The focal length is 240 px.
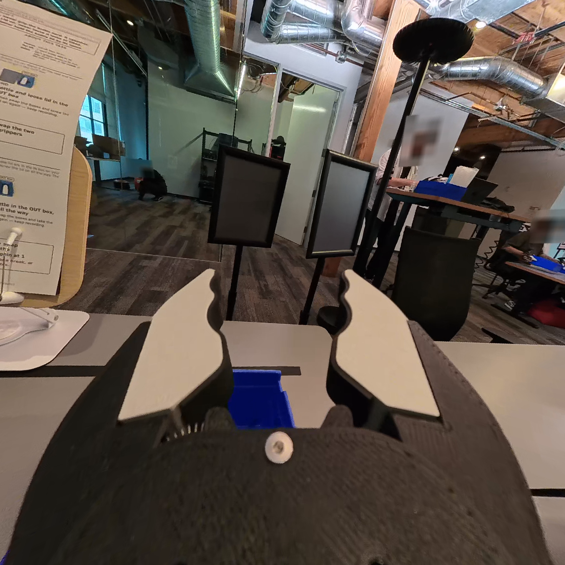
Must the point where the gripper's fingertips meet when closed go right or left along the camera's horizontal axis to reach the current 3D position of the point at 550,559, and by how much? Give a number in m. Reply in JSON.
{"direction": "right", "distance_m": 0.047}

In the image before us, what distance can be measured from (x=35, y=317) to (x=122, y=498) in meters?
0.62

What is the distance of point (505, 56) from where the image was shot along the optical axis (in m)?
3.18

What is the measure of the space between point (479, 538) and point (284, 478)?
3.3 cm

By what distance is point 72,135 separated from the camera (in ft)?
1.06

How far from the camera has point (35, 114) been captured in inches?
12.41

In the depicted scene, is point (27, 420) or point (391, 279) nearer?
point (27, 420)

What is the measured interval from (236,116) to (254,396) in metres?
5.39

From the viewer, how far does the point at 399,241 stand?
190.26 inches

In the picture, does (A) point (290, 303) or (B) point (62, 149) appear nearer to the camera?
(B) point (62, 149)

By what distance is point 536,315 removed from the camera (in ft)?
10.46

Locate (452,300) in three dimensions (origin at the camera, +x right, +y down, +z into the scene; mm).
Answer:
(800, 86, 1113)

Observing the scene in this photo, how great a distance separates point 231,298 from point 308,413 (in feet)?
2.20

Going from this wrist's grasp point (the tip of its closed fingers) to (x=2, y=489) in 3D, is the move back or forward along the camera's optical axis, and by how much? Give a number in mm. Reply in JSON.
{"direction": "forward", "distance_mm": 103}

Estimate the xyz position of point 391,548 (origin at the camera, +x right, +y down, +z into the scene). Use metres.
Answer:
(0.018, 0.043, 0.038)

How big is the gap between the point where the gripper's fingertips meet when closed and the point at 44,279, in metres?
0.37

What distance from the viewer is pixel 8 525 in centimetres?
22.8

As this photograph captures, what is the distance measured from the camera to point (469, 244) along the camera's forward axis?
43.47 inches

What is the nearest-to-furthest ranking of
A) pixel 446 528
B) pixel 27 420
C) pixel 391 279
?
pixel 446 528, pixel 27 420, pixel 391 279

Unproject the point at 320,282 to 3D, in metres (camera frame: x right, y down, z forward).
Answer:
(0.462, 0.002, 2.897)

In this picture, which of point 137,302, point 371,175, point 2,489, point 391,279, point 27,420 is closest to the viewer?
point 2,489

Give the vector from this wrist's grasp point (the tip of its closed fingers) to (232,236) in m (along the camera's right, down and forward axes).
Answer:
(-0.182, -0.162, 0.716)

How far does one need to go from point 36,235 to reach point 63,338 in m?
0.21

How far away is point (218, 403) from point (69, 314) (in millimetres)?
601

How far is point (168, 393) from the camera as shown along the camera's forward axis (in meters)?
0.07

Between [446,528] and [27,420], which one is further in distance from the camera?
[27,420]

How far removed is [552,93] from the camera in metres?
2.98
